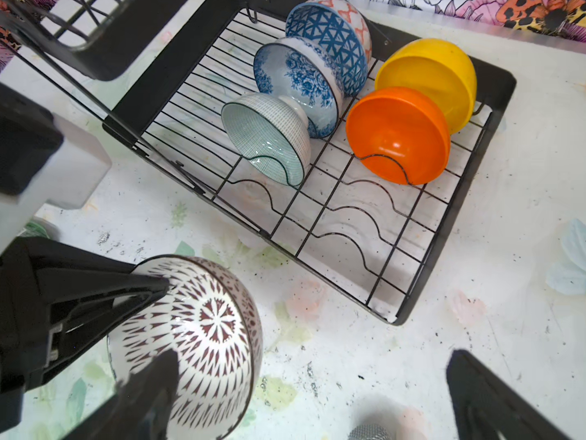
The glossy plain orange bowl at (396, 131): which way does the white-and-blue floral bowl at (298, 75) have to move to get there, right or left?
Right.

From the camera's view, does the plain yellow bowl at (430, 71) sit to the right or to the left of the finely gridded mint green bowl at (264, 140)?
Right.

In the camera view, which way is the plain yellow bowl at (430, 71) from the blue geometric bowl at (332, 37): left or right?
Right.

